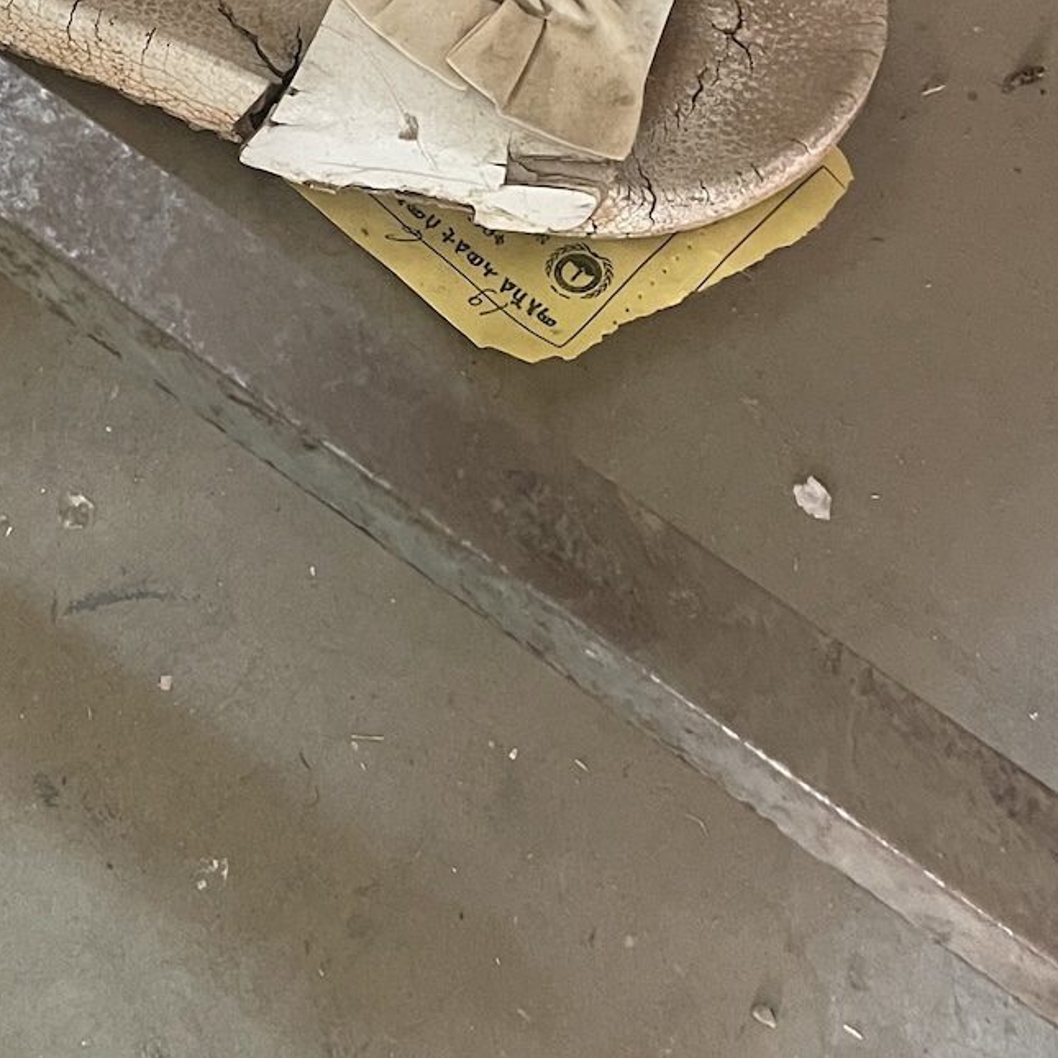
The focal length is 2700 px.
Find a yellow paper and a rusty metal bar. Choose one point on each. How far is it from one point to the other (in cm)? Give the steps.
Yellow paper: at (565, 266), depth: about 64.9 cm
Rusty metal bar: at (624, 612), depth: about 48.6 cm
Difference across the image: about 6.1 cm
Depth difference = 64.9 - 48.6 = 16.3 cm
Straight-line distance = sqrt(difference across the image^2 + depth difference^2) = sqrt(6.1^2 + 16.3^2) = 17.4 cm
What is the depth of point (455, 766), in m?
0.604
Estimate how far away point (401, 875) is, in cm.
59.2
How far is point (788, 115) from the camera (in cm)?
65.2
